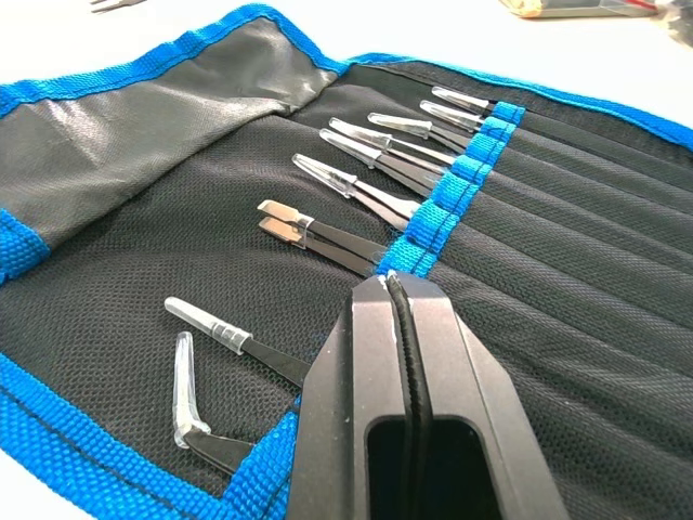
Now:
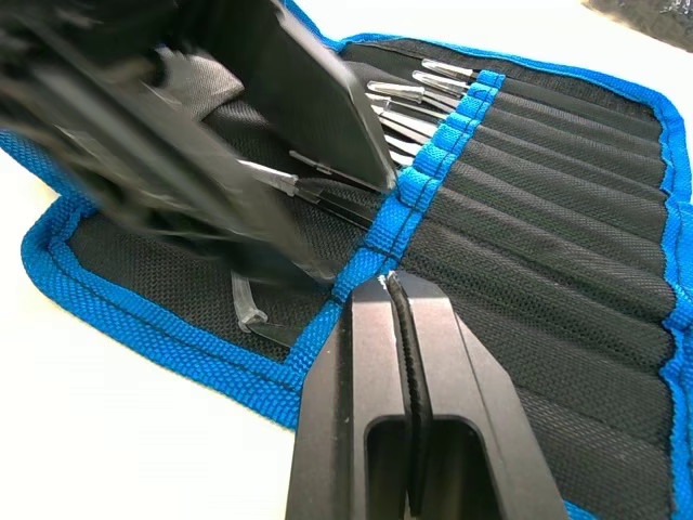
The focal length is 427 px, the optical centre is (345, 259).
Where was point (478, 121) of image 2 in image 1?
[489, 166]
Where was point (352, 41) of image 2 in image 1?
[357, 62]
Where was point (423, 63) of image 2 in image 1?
[434, 91]
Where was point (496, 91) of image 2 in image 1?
[513, 127]
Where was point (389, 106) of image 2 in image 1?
[389, 145]
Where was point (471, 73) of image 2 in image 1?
[487, 104]
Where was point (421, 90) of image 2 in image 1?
[428, 125]
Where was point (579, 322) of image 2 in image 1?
[593, 443]
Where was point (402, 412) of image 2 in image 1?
on the gripper
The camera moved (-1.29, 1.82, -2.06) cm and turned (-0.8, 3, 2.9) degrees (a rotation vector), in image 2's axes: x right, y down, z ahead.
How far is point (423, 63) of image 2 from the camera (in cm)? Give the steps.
Match in image 1: (434, 91)
Lens distortion: small
With the camera's turn undone = (434, 91) rotated by (0.8, -3, -2.9) degrees = (403, 82)
Parallax in x = 403 − 423 = -20 px
Pixels from centre = 403 − 345 = 58 px
Depth = (focal length × move right − pixels from centre × move ahead) ÷ parallax = (427 × (-1.29) − 58 × (-2.06)) ÷ (-20) = (-550.83 − (-119.48)) ÷ (-20) = -431.35 ÷ (-20) = 21.6 cm
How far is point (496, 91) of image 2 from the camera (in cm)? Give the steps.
Match in image 1: (513, 127)
Lens distortion: small
With the camera's turn undone = (513, 127) rotated by (0.8, -3, -2.9) degrees = (481, 115)
Parallax in y = 115 − 91 = 24 px
Pixels from centre = 115 − 259 = -144 px
Depth = (focal length × move down − pixels from centre × move ahead) ÷ parallax = (427 × 1.82 − (-144) × (-2.06)) ÷ 24 = (777.14 − 296.64) ÷ 24 = 480.5 ÷ 24 = 20.0 cm
